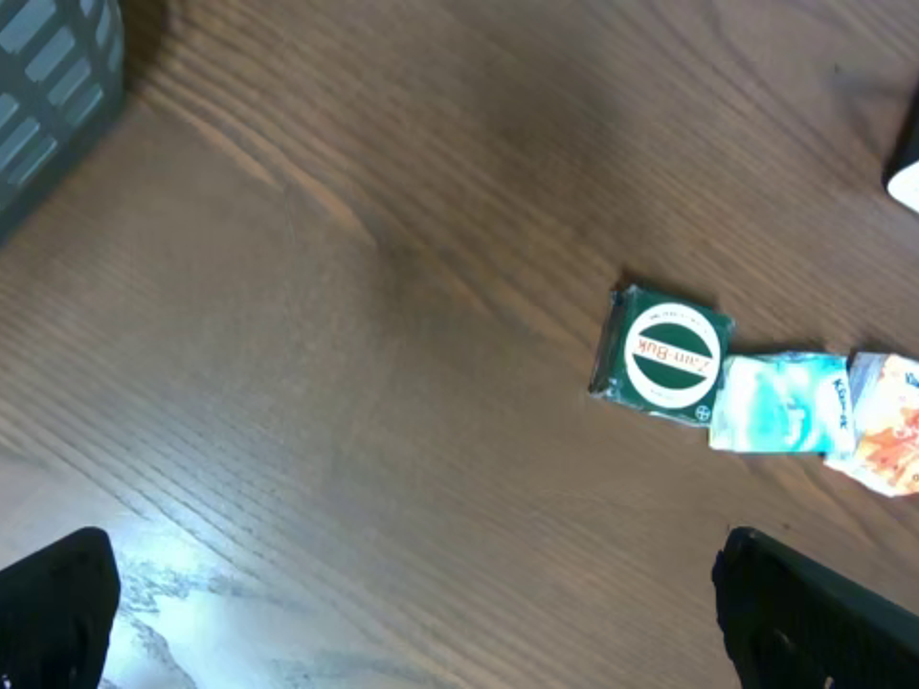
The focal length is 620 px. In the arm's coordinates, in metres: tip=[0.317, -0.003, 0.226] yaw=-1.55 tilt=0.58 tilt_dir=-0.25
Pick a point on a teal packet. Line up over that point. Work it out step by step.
Teal packet: pixel (782, 412)
Where the gripper would land: (329, 454)
Error right in the picture ≈ 0.239 m
Error up in the picture ≈ 0.025 m
Picture right, in the arm's axes = (cos(yaw), sin(yaw)) = (cos(-1.55), sin(-1.55)) = (0.021, -1.000)
Picture up, in the arm's axes = (-sin(yaw), cos(yaw)) = (1.000, 0.021)
Move = error right * picture right + error up * picture up = 0.239 * (0.021, -1.000) + 0.025 * (1.000, 0.021) = (0.030, -0.238) m
Goal = tip + move = (0.317, -0.003) + (0.030, -0.238) = (0.347, -0.241) m
Distance to move = sqrt(0.030^2 + (-0.238)^2) = 0.240 m
Lined up to begin with (within 0.02 m)? 0.240 >= 0.02, so no
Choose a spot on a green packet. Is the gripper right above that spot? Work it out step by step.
Green packet: pixel (663, 345)
Where the gripper would land: (329, 454)
Error right in the picture ≈ 0.172 m
Error up in the picture ≈ 0.060 m
Picture right, in the arm's axes = (cos(yaw), sin(yaw)) = (cos(-1.55), sin(-1.55)) = (0.021, -1.000)
Picture up, in the arm's axes = (-sin(yaw), cos(yaw)) = (1.000, 0.021)
Move = error right * picture right + error up * picture up = 0.172 * (0.021, -1.000) + 0.060 * (1.000, 0.021) = (0.064, -0.171) m
Goal = tip + move = (0.317, -0.003) + (0.064, -0.171) = (0.381, -0.174) m
Distance to move = sqrt(0.064^2 + (-0.171)^2) = 0.183 m
Lined up (within 0.02 m)? 0.183 >= 0.02, so no
